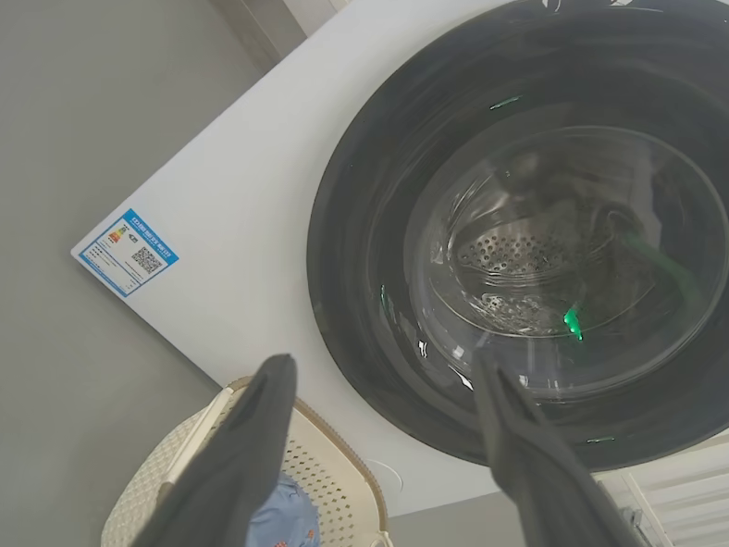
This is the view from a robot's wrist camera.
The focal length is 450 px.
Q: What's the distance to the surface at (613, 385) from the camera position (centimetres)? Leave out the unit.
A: 47.2
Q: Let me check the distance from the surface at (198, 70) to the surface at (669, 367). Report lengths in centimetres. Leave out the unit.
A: 94.8
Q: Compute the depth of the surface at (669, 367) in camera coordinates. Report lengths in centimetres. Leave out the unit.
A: 44.0
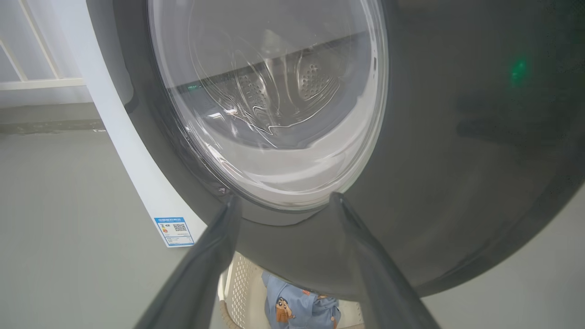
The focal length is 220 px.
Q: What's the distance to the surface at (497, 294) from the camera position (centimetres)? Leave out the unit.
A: 52.2
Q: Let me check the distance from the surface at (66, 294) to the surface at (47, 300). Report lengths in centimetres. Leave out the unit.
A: 4.0
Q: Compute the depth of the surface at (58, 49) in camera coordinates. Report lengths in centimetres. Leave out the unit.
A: 101.7
